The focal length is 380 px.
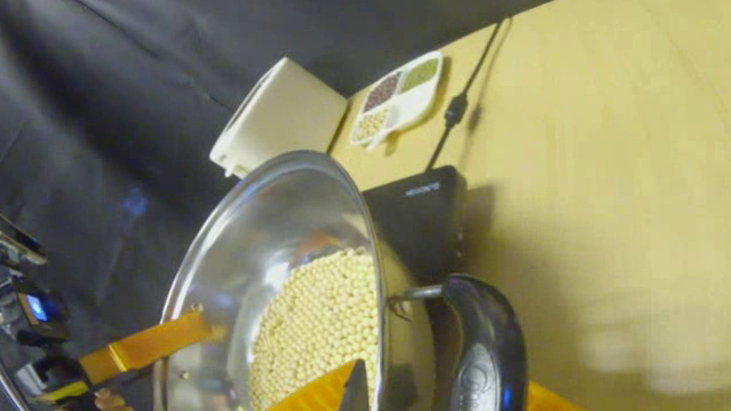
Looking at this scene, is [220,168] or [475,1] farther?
[220,168]

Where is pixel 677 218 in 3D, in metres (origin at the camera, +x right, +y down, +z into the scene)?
(0.194, 0.008, 0.169)

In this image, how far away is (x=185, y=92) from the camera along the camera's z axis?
763 millimetres

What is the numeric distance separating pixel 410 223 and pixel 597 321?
15.9cm

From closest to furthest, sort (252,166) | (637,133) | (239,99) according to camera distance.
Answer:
(637,133)
(252,166)
(239,99)

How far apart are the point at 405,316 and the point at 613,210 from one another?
0.587 feet

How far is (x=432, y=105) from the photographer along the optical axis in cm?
45.6

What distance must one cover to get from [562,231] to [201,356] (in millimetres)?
318

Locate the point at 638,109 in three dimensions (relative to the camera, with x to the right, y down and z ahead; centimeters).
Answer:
(21.4, -9.0, 22.4)

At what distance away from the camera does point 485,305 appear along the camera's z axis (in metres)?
0.097

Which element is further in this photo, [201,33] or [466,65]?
[201,33]

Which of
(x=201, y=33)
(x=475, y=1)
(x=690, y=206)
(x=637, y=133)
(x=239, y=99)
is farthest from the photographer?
(x=239, y=99)

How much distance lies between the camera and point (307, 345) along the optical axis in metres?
0.237

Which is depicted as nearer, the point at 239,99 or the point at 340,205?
the point at 340,205

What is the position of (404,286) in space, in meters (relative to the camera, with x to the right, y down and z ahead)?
(0.015, 0.036, 0.141)

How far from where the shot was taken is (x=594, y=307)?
0.188m

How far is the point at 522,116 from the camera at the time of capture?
0.327 m

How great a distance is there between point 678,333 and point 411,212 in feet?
0.709

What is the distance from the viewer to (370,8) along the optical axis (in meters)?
0.499

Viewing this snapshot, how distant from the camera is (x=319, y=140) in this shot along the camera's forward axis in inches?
23.27

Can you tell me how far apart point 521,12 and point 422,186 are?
35.4cm

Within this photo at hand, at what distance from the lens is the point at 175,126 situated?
2.481 feet

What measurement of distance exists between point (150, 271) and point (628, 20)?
0.898 m
